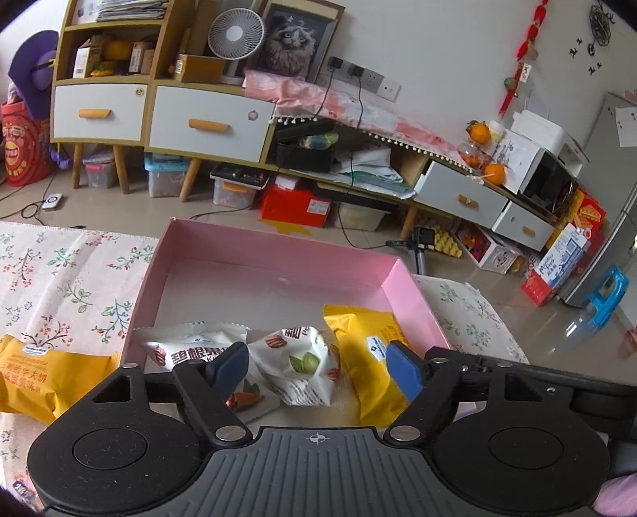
With point x=200, y=331 as zero, what's the depth of point x=317, y=217 in cm? Tell me briefly.
Answer:
86.8 cm behind.
Which is at less depth: point x=127, y=195 or point x=466, y=265? Tell me briefly.
Answer:
Looks like point x=127, y=195.
What is the direct line distance between point x=317, y=217 and point x=466, y=265 in cm? Tell me briefly.
Answer:
Roughly 77.3 cm.
Quick sanity check: point x=395, y=249 more than 58 cm out from the camera?
Answer:
Yes
Which is closer to where the photo was taken from, point x=437, y=132 or point x=523, y=267? Answer in a sentence.
Answer:
Point x=437, y=132 is nearer the lens.
How much distance lies between point x=523, y=267 and point x=395, y=249, point to point in cm? Tell me briefly.
Answer:
Roughly 91.6 cm.
